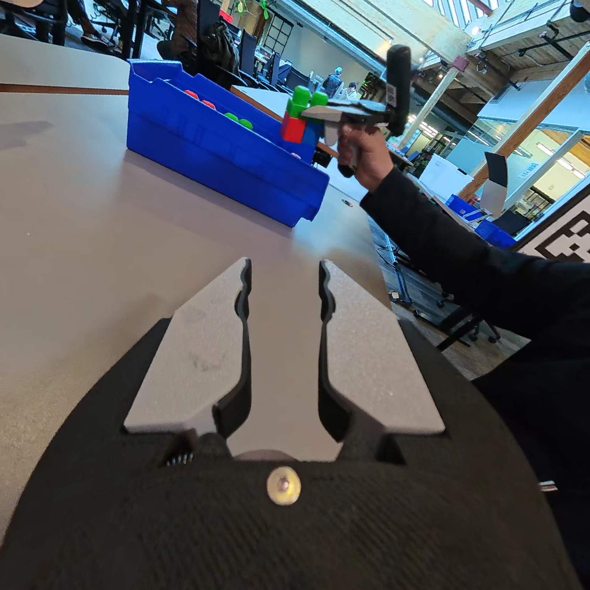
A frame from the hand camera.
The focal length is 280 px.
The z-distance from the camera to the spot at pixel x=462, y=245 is 54 cm.
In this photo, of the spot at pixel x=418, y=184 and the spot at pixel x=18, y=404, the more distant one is the spot at pixel x=418, y=184.
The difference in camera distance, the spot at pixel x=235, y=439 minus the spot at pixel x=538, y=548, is 14 cm.
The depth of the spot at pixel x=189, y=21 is 260 cm.
